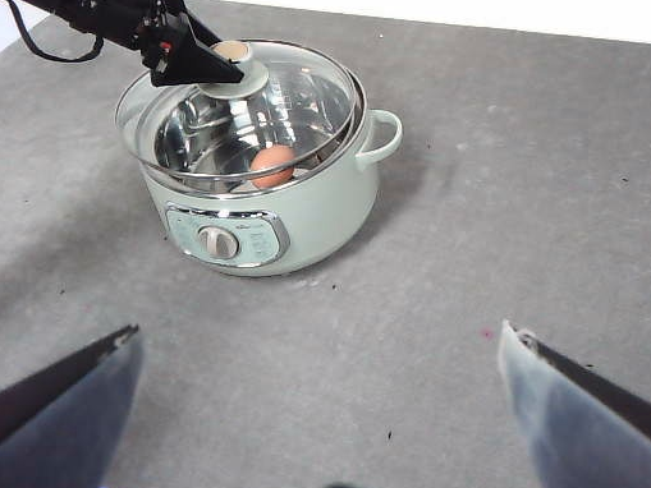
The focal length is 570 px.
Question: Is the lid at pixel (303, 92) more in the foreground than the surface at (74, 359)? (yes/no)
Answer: no

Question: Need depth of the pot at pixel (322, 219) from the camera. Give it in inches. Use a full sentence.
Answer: Measured from the camera, the pot at pixel (322, 219) is 21.3 inches away.

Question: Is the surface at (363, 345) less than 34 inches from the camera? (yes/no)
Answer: yes

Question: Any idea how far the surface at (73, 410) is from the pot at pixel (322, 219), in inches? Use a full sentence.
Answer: The actual distance between the surface at (73, 410) and the pot at pixel (322, 219) is close to 17.6 inches.

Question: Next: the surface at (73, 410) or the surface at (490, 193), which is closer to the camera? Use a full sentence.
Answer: Of the surface at (73, 410) and the surface at (490, 193), the camera is closer to the surface at (73, 410).

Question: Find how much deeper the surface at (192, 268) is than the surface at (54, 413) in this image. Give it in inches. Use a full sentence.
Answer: Depth-wise, the surface at (192, 268) exceeds the surface at (54, 413) by 21.1 inches.

